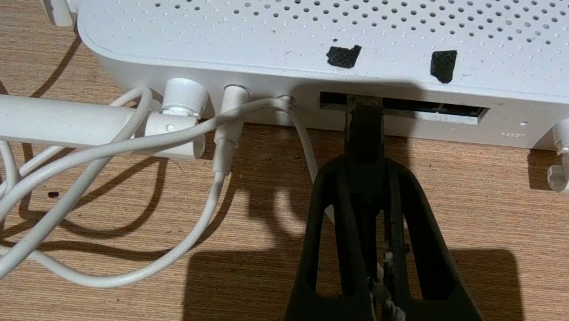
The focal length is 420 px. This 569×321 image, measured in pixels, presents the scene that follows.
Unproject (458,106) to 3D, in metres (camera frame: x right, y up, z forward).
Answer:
(0.057, 0.018, 0.133)

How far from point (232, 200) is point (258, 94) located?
3.8cm

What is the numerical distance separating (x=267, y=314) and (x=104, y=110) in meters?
0.081

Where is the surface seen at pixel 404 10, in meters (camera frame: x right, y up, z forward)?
(0.037, 0.046, 0.129)

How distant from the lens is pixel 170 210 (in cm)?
14.8

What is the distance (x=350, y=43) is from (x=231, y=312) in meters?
0.091

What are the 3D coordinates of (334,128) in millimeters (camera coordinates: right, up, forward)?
(18, 12, 150)

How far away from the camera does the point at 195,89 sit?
13.6 cm

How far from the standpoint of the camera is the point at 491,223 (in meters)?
0.138

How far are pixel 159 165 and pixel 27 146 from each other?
0.048m

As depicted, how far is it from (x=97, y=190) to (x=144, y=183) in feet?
0.053

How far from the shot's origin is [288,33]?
5.08 inches

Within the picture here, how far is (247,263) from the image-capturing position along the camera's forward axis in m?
0.138

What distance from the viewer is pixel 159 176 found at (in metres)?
0.153

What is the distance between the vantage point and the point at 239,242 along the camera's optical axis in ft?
0.462

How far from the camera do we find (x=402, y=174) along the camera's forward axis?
4.30 inches

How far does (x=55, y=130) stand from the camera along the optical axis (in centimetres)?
13.4

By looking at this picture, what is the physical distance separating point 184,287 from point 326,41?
3.52 inches
